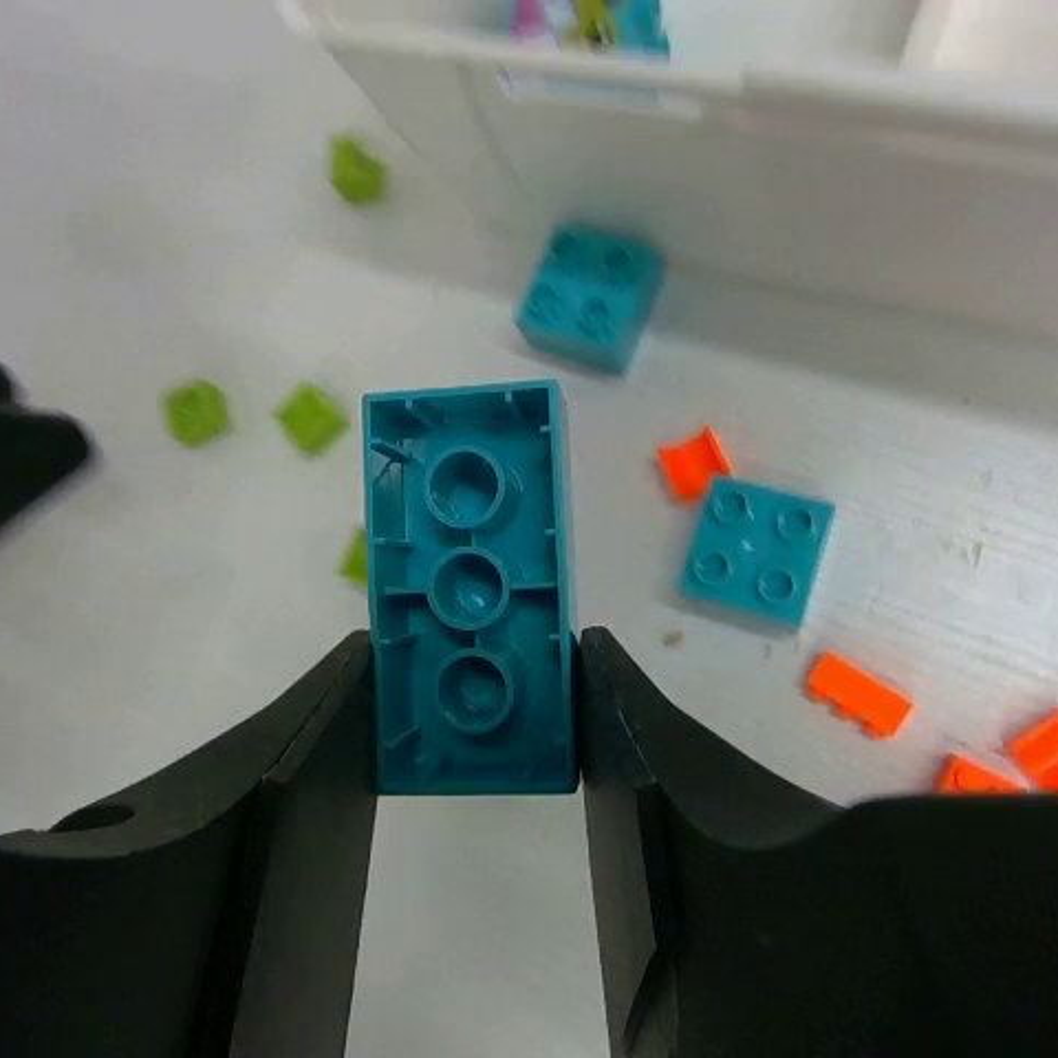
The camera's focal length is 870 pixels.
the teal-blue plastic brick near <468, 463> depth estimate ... 14.2 cm.
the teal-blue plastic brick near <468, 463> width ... 3.2 cm.
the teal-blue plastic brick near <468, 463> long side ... 6.3 cm.
